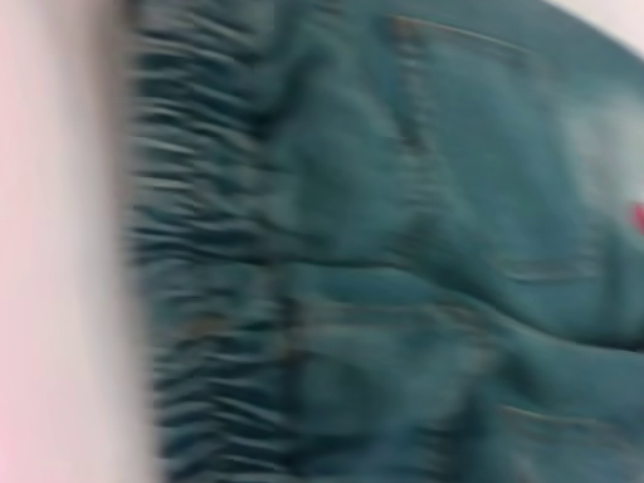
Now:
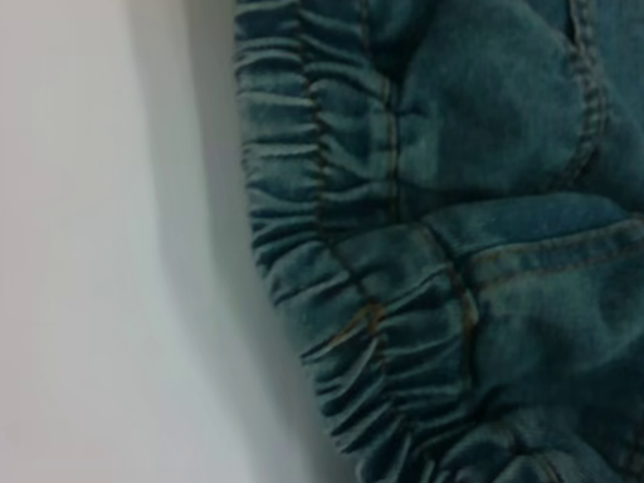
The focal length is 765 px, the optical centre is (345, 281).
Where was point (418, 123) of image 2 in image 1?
[280, 178]
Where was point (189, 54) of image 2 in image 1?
[95, 105]
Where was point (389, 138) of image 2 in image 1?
[254, 187]
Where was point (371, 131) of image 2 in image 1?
[239, 179]
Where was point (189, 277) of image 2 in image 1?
[78, 281]
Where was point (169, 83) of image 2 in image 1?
[76, 125]
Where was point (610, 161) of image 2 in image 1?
[432, 225]
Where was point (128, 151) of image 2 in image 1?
[37, 175]
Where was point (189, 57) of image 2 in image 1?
[95, 106]
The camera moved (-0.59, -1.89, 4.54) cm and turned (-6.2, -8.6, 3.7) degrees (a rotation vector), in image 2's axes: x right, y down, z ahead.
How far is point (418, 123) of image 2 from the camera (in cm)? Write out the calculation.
In image 1: (280, 178)
Lens distortion: small
Without the rotation = (280, 178) rotated by (6.2, 8.6, -3.7) degrees = (386, 93)
Shift in x = 386 - 418 = -32 px
Pixels from centre = 386 - 345 = 41 px
Depth = (focal length · move right - pixels from centre · move ahead) / shift = (765 · (-0.59) - 41 · 4.54) / (-32) = (-451.35 - 186.14) / (-32) = -637.49 / (-32) = 19.9 cm
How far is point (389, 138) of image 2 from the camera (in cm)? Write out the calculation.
In image 1: (254, 187)
Lens distortion: small
Without the rotation = (254, 187) rotated by (6.2, 8.6, -3.7) degrees = (360, 105)
Shift in y = 105 - 138 = -33 px
Pixels from centre = 105 - 281 = -176 px
Depth = (focal length · move down - pixels from centre · move ahead) / shift = (765 · (-1.89) - (-176) · 4.54) / (-33) = (-1445.85 - (-799.04)) / (-33) = -646.81 / (-33) = 19.6 cm
